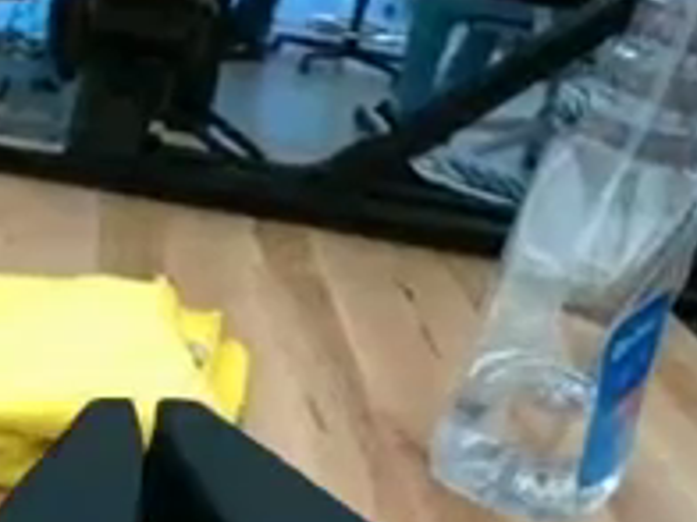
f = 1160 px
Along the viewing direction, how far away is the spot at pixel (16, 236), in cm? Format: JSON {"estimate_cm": 63.5}
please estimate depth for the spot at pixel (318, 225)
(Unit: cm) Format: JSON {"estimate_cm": 78.8}
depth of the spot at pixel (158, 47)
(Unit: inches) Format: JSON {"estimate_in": 28.9}
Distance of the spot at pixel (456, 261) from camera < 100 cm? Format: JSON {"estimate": true}
